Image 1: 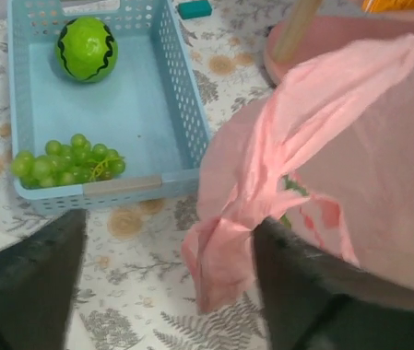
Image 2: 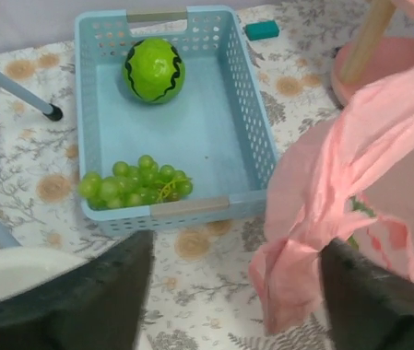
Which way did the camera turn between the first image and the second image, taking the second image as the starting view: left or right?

right

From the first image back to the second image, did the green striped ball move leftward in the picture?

no

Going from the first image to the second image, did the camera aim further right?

no

